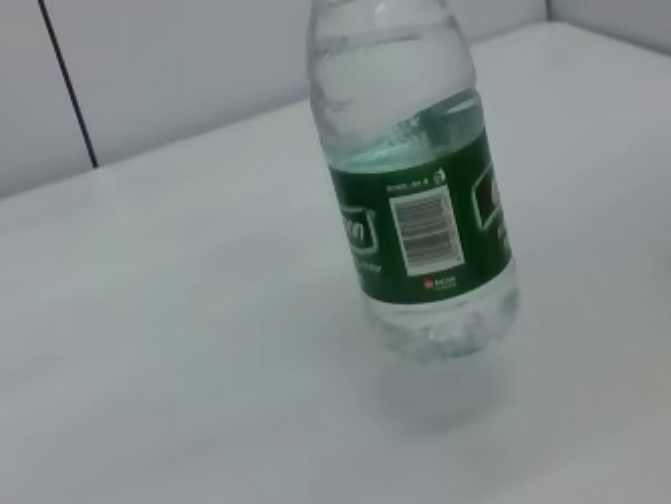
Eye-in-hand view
Say the depth of the surface at x=633, y=458.
Approximately 19.2 inches
From the viewpoint of this shot, is the surface at x=85, y=57 under 18 inches away? (yes/no)
No
The surface at x=458, y=103 — depth?
Approximately 17.8 inches
Report the point-to-point distance between the surface at x=216, y=158 and the surface at x=95, y=468.
Approximately 15.3 inches
How far away does the surface at x=95, y=468 sit from the point where this was shot?
Approximately 22.2 inches
Find the depth of the surface at x=97, y=33.
Approximately 36.7 inches
